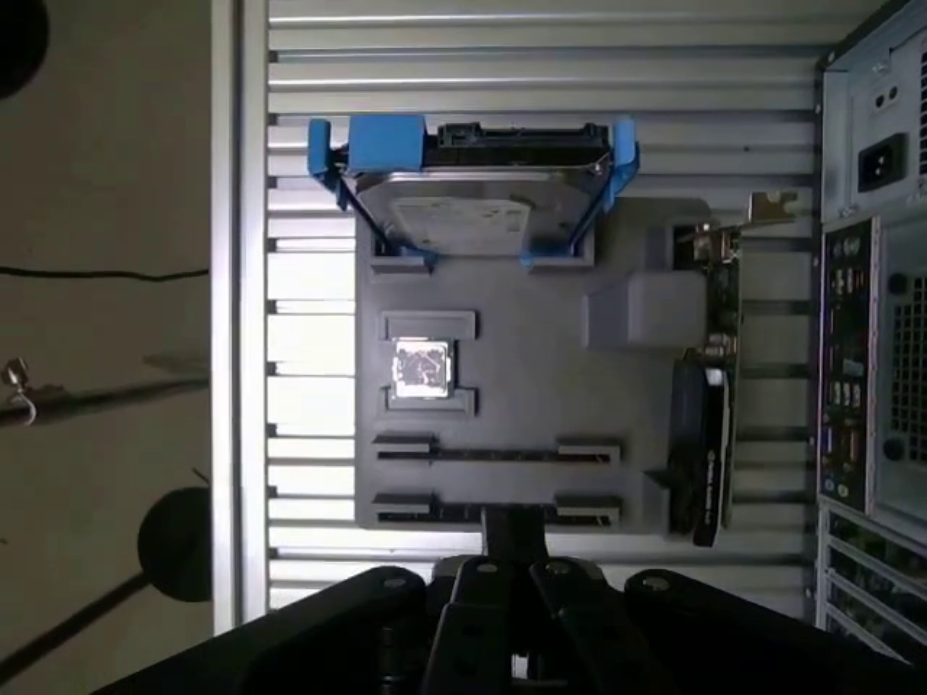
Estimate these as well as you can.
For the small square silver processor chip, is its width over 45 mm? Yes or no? No
